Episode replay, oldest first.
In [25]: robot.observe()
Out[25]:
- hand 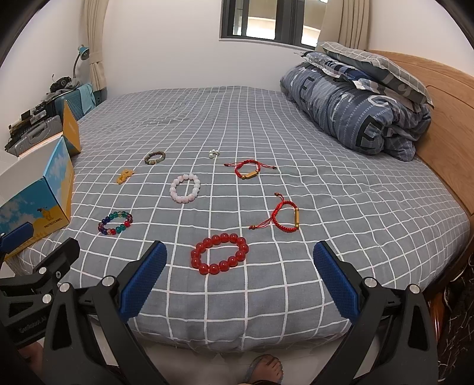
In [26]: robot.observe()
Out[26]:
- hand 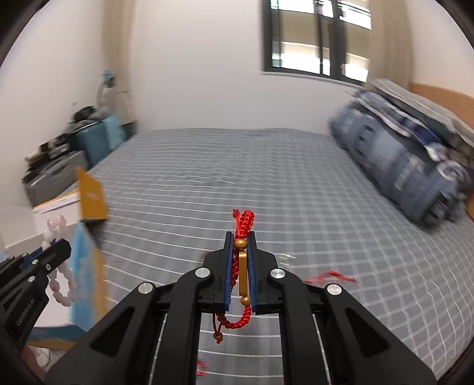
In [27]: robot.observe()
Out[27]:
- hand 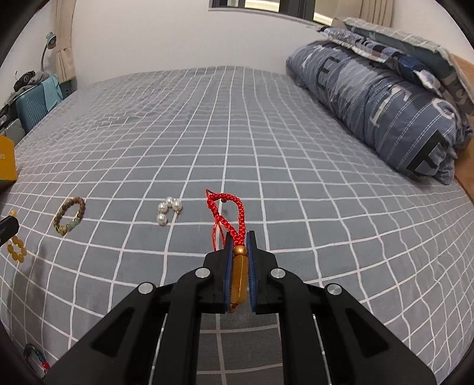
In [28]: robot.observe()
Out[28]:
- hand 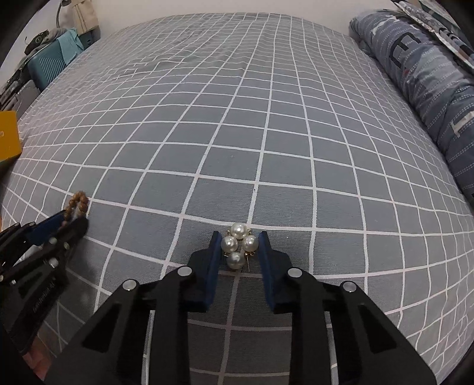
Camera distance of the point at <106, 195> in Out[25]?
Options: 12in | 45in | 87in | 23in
12in
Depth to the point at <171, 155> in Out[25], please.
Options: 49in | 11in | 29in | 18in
18in
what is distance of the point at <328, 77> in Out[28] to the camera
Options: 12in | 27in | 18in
12in
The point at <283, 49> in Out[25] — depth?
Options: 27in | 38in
38in
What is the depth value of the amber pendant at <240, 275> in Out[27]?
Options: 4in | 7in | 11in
4in
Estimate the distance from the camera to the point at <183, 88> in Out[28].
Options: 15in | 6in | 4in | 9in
9in
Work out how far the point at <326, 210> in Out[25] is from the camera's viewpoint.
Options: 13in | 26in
13in
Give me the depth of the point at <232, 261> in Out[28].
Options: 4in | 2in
4in
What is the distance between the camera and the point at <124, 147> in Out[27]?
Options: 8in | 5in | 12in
12in
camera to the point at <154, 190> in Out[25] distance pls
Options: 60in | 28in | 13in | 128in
13in
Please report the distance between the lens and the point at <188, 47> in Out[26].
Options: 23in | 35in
35in
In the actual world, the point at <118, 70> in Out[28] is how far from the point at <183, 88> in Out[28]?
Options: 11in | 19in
11in
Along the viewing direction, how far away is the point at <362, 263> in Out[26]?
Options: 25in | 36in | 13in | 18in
13in
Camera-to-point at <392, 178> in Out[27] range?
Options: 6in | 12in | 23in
12in
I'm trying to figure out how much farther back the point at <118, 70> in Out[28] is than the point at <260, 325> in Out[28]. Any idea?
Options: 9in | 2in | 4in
9in
